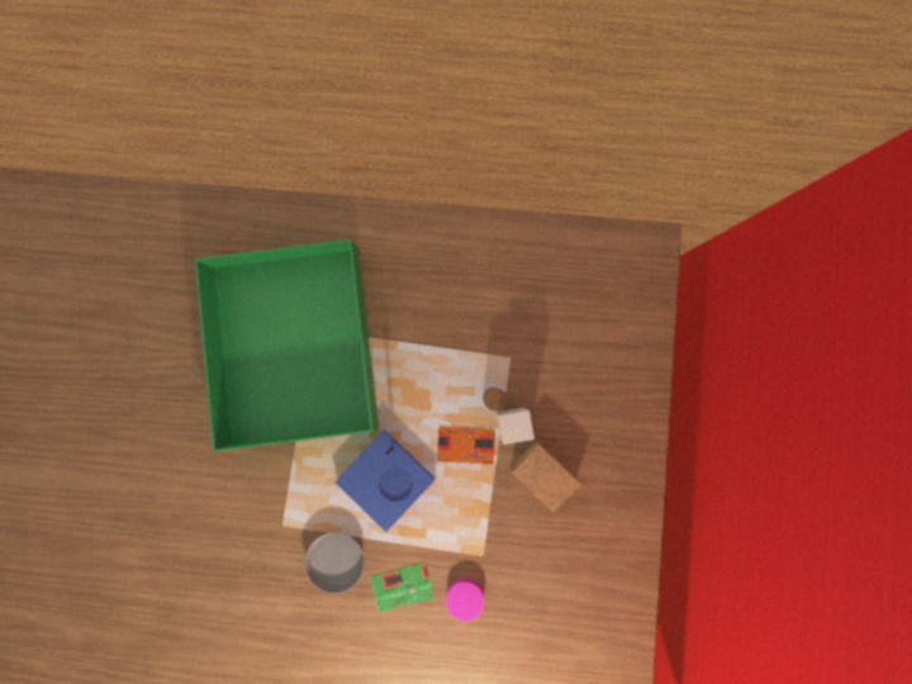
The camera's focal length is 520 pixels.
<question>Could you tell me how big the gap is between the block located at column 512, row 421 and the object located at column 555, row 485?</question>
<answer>0.015 metres</answer>
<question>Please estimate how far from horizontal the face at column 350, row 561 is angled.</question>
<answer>0°</answer>
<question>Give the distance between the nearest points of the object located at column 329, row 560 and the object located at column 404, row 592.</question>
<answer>0.018 metres</answer>
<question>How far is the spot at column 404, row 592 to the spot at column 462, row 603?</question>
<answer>0.089 metres</answer>
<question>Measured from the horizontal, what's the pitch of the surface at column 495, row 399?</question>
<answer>0°</answer>
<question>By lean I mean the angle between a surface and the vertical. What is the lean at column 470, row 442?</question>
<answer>90°</answer>
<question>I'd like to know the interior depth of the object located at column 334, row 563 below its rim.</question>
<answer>0.014 metres</answer>
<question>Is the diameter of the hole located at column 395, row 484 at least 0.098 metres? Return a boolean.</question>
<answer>False</answer>
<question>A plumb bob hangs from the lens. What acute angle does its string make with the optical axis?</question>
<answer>4°</answer>
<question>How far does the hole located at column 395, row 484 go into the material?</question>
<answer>0.004 metres</answer>
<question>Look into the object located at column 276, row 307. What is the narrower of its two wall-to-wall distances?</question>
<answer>0.223 metres</answer>
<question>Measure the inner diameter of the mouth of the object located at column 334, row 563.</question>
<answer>0.085 metres</answer>
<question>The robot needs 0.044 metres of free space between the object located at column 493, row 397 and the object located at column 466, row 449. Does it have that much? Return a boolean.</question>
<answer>False</answer>
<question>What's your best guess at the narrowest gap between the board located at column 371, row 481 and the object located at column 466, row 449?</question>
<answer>0.021 metres</answer>
